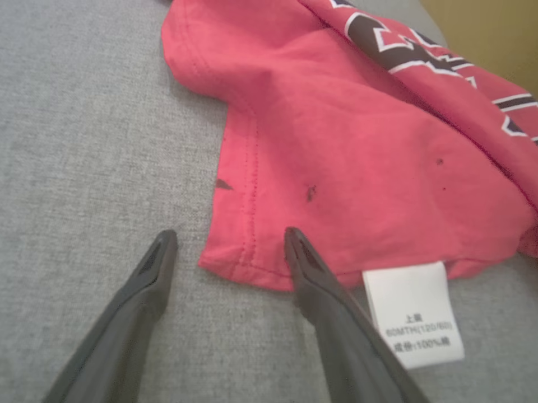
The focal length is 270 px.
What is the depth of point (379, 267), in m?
0.097
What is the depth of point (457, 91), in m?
0.134
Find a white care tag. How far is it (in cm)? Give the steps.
Location: (411, 313)
Edges: (402, 267), (425, 366)
Apparent size = sqrt((425 - 402)^2 + (366 - 267)^2) = 102 px
Physical size: about 3.2 cm
Depth = focal length * physical size / apparent size = 270 * 3.2 / 102 = 8.5 cm
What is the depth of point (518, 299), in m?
0.124
